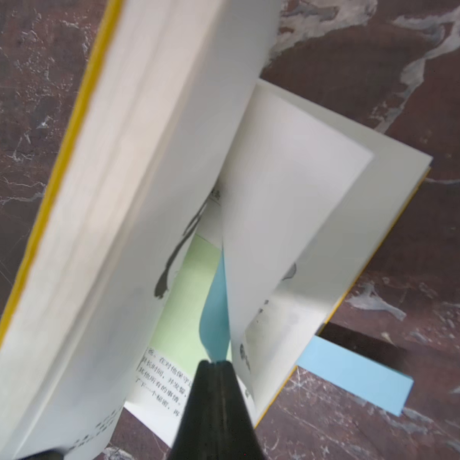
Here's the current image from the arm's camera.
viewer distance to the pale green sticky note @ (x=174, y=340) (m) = 0.164
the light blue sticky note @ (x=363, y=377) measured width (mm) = 19
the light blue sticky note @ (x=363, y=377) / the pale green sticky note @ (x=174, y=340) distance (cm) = 10.6
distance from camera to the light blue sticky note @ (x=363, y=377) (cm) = 12.8
